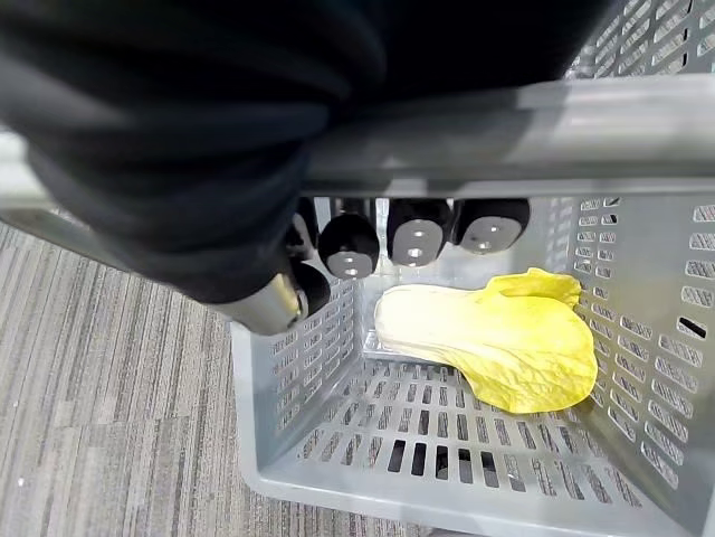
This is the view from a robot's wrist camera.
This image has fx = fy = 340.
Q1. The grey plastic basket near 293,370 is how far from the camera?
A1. 24.1 cm.

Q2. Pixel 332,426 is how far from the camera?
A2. 26.5 cm.

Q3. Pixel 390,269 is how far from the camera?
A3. 35.9 cm.

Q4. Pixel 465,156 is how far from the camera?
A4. 6.1 cm.

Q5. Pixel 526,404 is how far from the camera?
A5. 28.0 cm.

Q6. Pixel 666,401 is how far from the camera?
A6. 19.2 cm.

